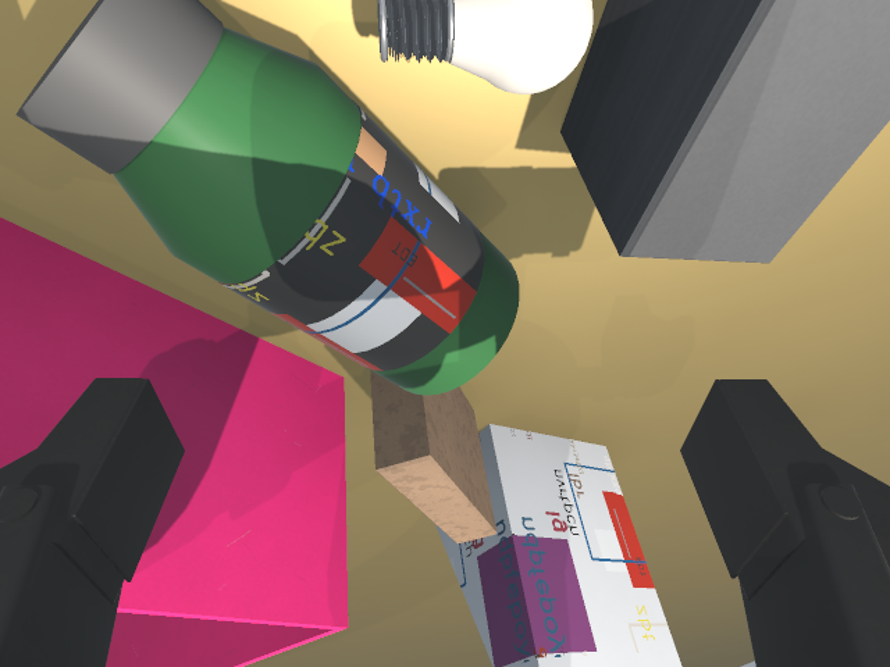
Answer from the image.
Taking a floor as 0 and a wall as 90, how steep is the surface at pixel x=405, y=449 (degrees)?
90
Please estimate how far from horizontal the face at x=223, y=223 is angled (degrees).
24
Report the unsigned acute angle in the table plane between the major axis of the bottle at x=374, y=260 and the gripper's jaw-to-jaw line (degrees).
52
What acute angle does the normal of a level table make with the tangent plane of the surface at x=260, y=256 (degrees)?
90
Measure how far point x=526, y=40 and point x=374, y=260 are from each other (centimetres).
4
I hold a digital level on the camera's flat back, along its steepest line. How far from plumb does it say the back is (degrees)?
39
